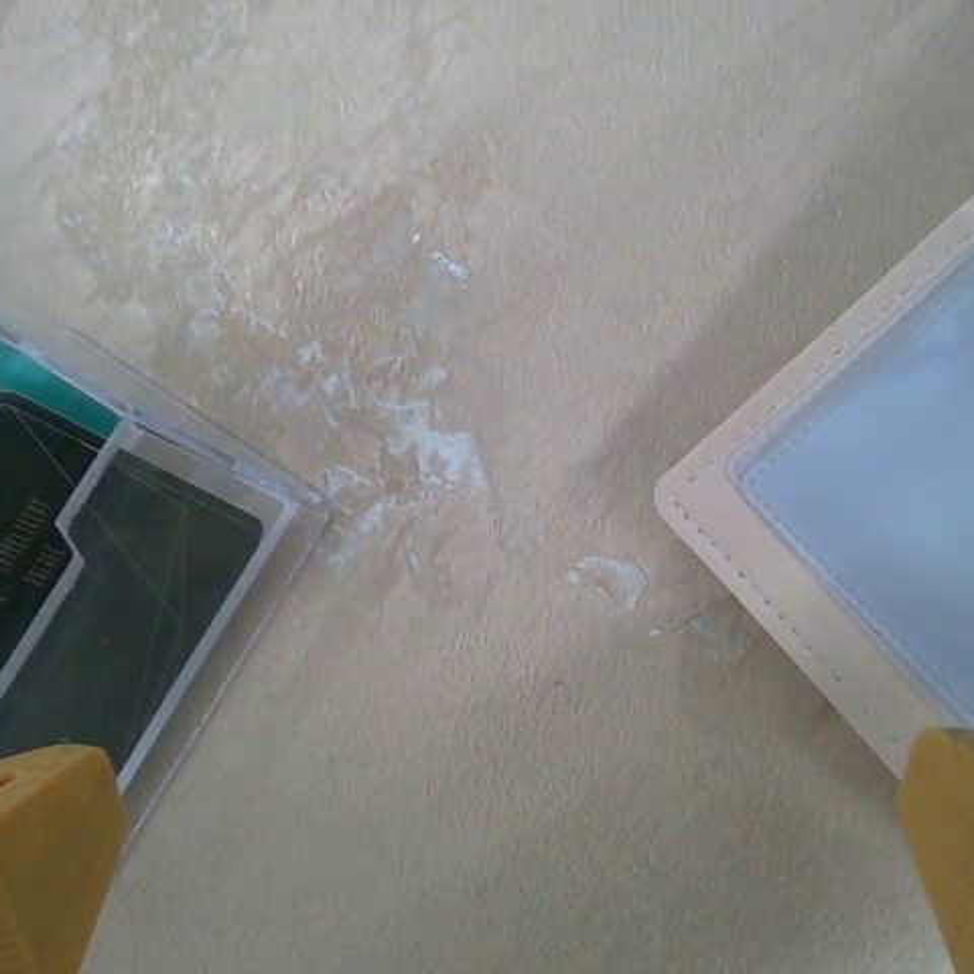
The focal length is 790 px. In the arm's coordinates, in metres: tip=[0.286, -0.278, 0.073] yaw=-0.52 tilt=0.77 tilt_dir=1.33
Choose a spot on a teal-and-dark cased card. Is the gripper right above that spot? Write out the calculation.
Teal-and-dark cased card: pixel (37, 589)
Going straight down, the gripper lands at: (579, 747)
Offset right in the picture ~ -0.090 m
Offset up in the picture ~ 0.027 m
Picture right, in the arm's axes = (cos(yaw), sin(yaw)) = (cos(-0.52), sin(-0.52)) = (0.868, -0.497)
Picture up, in the arm's axes = (-sin(yaw), cos(yaw)) = (0.497, 0.868)
Move = offset right * picture right + offset up * picture up = -0.090 * (0.868, -0.497) + 0.027 * (0.497, 0.868) = (-0.065, 0.068) m
Goal = tip + move = (0.286, -0.278) + (-0.065, 0.068) = (0.221, -0.210) m
Distance to move = sqrt((-0.065)**2 + 0.068**2) = 0.094 m
Lined up (within 0.02 m)? 0.094 >= 0.02, so no
